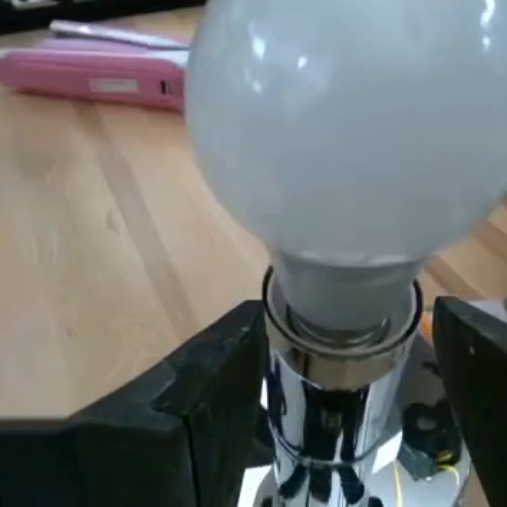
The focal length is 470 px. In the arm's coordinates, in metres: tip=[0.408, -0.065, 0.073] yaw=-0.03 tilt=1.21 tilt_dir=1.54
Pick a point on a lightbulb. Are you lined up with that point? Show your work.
Lightbulb: at (361, 112)
Spot straight below the gripper: (338, 470)
Error right in the image ≈ -0.004 m
Error up in the image ≈ -0.014 m, ignoring height (the point only appears above the landing spot because of the viewpoint)
Image right, in the arm's axes = (cos(yaw), sin(yaw)) = (cos(-0.03), sin(-0.03)) = (1.000, -0.030)
Image up, in the arm's axes = (-sin(yaw), cos(yaw)) = (0.030, 1.000)
Move = error right * image right + error up * image up = -0.004 * (1.000, -0.030) + (-0.014) * (0.030, 1.000) = (-0.004, -0.014) m
Target = tip + move = (0.408, -0.065) + (-0.004, -0.014) = (0.404, -0.079) m
Distance to move = sqrt((-0.004)^2 + (-0.014)^2) = 0.015 m
Lined up (within 0.02 m)? 0.015 < 0.02, so yes
